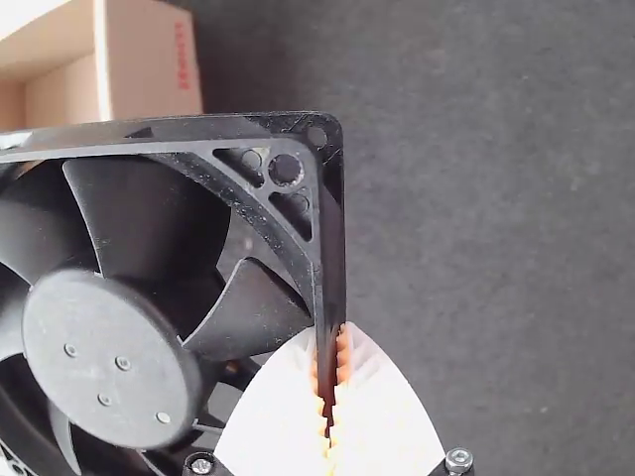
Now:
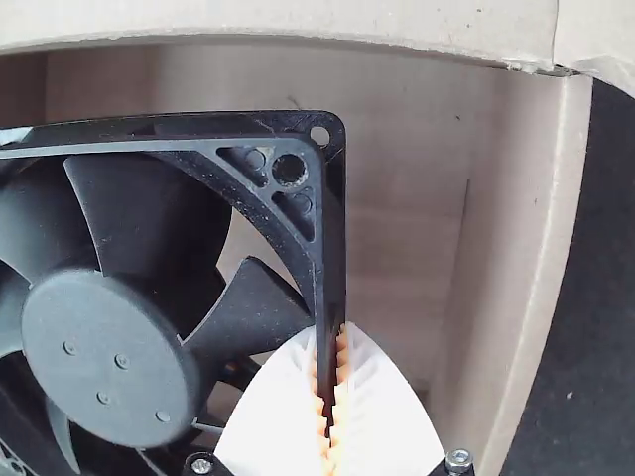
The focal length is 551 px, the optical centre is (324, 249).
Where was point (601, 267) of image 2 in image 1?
[287, 96]
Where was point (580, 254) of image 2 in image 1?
[270, 93]
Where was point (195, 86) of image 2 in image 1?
[84, 81]
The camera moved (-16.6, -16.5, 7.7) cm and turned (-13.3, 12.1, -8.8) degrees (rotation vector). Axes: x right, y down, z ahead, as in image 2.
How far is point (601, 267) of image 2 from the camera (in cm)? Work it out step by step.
Same point in image 1: (287, 96)
Lens distortion: too large to triangulate
Depth ≈ 18.2 cm
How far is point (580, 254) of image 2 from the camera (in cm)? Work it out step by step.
Same point in image 1: (270, 93)
Lens distortion: too large to triangulate
Depth ≈ 18.2 cm
